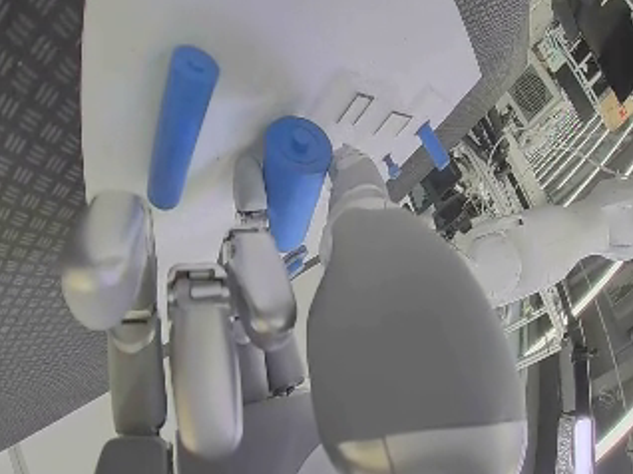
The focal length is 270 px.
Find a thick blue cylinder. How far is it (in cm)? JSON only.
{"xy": [194, 74], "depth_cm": 6.3}
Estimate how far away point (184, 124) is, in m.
0.071
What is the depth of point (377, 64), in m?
0.136
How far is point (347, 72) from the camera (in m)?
0.127
